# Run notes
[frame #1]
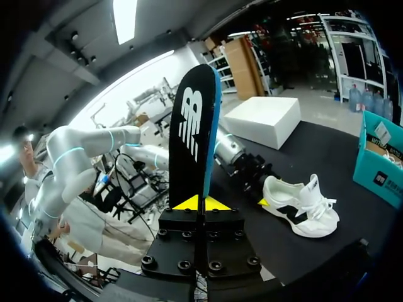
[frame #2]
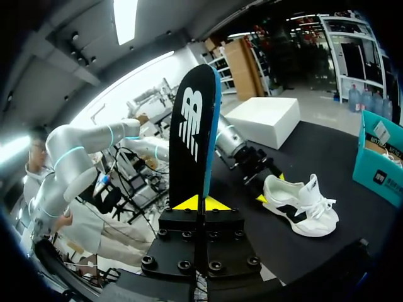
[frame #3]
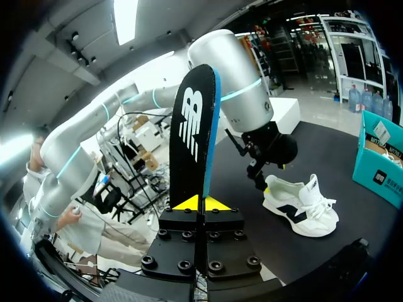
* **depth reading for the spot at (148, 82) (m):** 3.97
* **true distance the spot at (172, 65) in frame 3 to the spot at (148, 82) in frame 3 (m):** 1.08
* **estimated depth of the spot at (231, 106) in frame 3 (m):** 0.21
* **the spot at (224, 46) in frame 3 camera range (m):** 0.16
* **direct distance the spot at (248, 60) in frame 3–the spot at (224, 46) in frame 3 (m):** 0.05
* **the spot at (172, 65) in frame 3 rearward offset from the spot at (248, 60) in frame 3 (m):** 3.94
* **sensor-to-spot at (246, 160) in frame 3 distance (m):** 0.63
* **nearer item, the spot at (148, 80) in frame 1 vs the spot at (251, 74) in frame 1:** spot at (251, 74) in frame 1
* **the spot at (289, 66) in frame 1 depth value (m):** 3.56
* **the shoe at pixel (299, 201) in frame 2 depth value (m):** 0.26
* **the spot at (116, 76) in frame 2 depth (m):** 3.41
